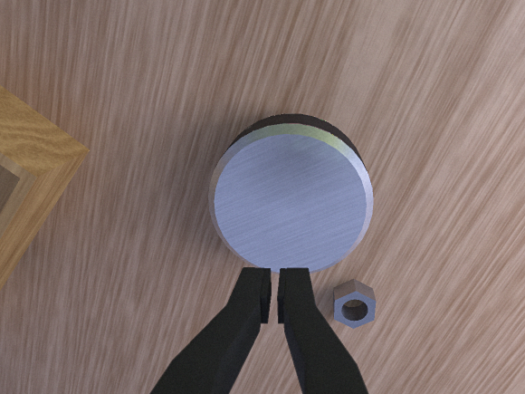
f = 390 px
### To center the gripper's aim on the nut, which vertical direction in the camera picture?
Down

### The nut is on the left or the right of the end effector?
Right

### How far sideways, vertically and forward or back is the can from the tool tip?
Right by 0.004m, then up by 0.013m, then forward by 0.057m

